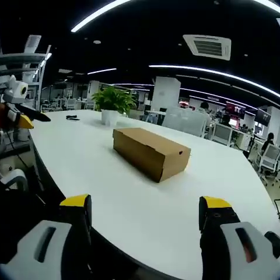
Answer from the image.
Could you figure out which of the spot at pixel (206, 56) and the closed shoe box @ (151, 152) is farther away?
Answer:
spot at pixel (206, 56)
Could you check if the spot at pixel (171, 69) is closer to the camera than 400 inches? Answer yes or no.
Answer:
yes
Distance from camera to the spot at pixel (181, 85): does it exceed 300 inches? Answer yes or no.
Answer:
no
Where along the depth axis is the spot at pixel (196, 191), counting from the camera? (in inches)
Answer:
13.0
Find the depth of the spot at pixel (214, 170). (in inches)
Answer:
18.7
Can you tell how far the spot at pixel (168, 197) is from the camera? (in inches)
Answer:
11.9
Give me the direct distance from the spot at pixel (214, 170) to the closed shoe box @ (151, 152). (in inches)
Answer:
13.3
